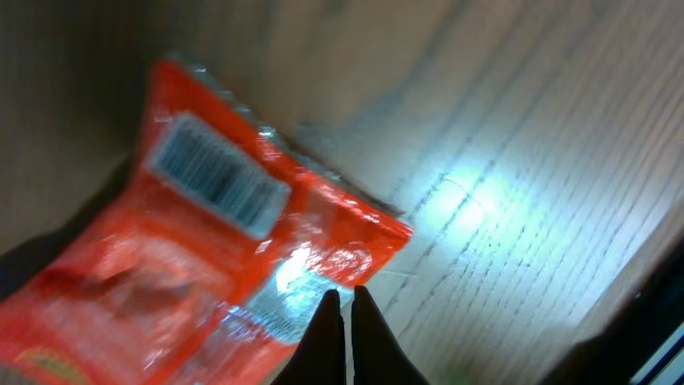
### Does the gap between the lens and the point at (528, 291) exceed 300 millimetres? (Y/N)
N

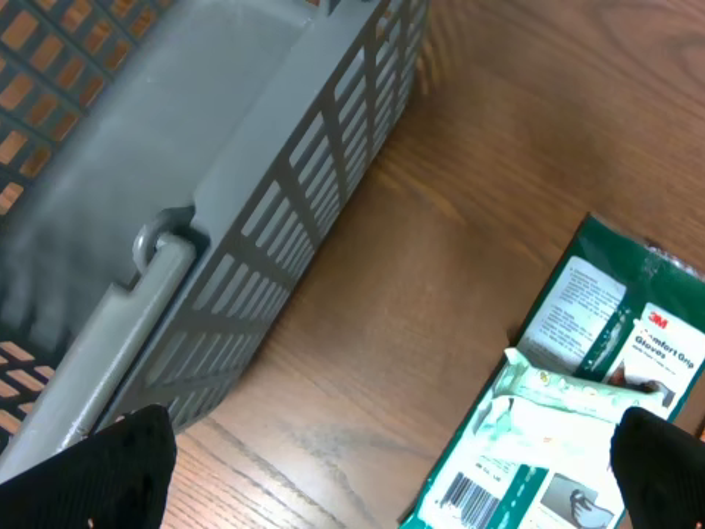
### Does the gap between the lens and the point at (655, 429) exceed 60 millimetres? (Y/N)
Y

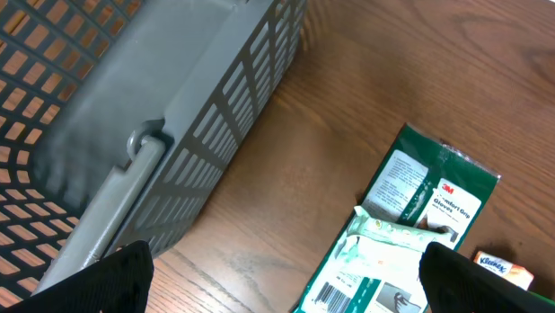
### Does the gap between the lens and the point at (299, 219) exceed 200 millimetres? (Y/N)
Y

